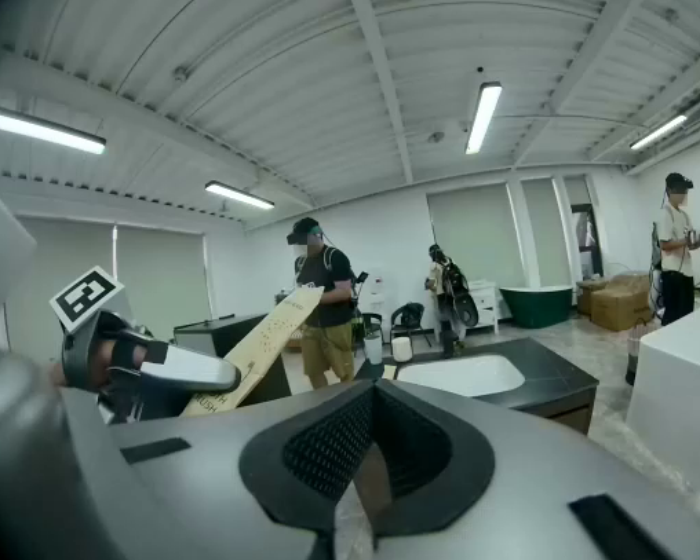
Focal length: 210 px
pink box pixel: No pink box in view
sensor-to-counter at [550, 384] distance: 0.40 m
